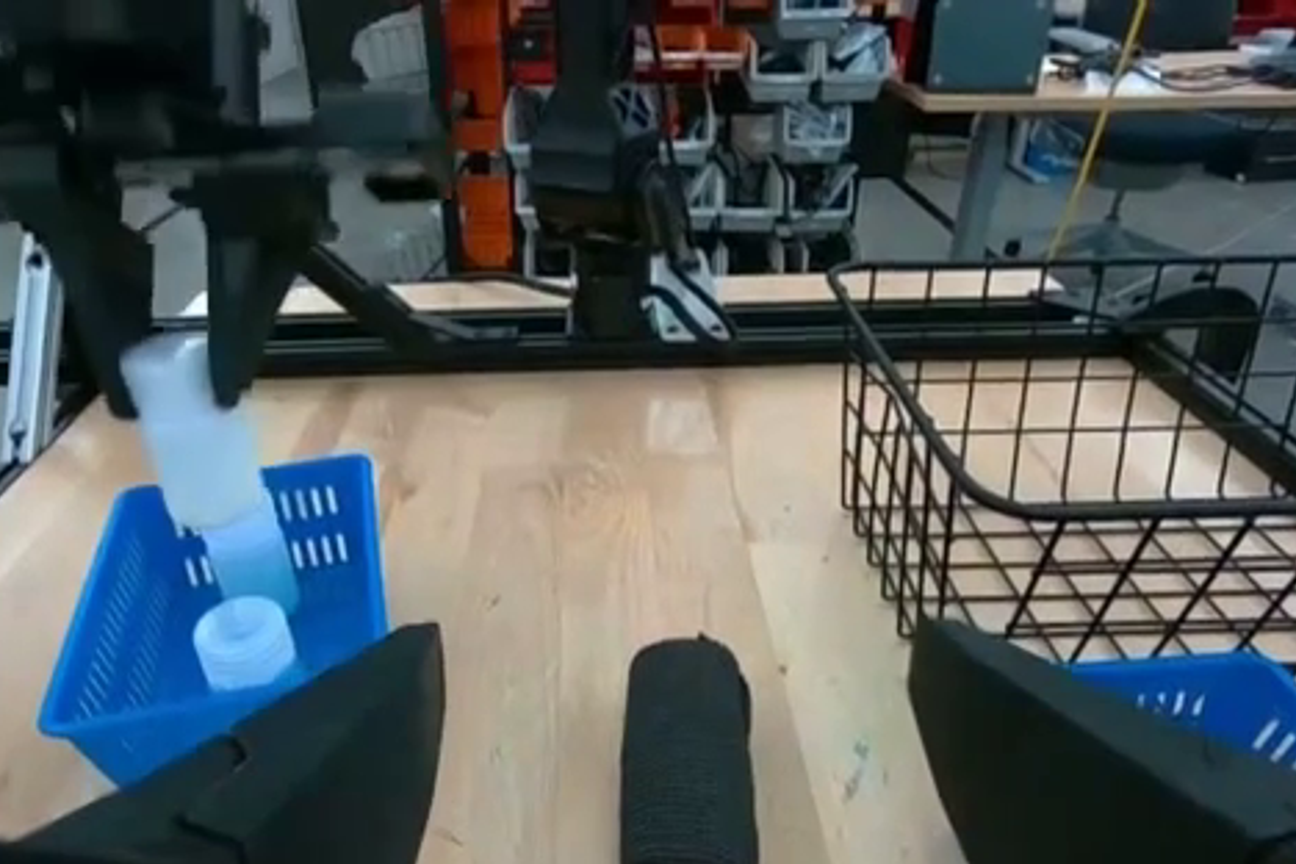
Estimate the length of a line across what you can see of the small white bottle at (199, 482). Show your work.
True size ≈ 3.2 cm
Endpoints: (165, 494), (257, 463)
Size in the image = √((257 - 165)² + (494 - 463)²) = 97 px
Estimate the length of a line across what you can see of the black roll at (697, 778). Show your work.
True size ≈ 4.3 cm
Endpoints: (624, 778), (751, 778)
Size in the image = 751 - 624 = 127 px
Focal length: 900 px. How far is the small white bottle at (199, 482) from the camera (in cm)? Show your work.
Depth = focal length · true size / size in the image = 900 · 3.2 / 97 = 29.7 cm
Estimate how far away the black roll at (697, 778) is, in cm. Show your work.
Depth = focal length · true size / size in the image = 900 · 4.3 / 127 = 30.5 cm
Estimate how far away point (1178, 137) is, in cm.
255.7
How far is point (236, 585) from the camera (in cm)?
39.3
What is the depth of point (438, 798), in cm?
32.8
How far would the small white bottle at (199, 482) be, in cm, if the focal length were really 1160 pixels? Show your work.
Depth = focal length · true size / size in the image = 1160 · 3.2 / 97 = 38.3 cm
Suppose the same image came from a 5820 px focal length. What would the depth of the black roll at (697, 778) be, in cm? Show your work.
Depth = focal length · true size / size in the image = 5820 · 4.3 / 127 = 197.1 cm
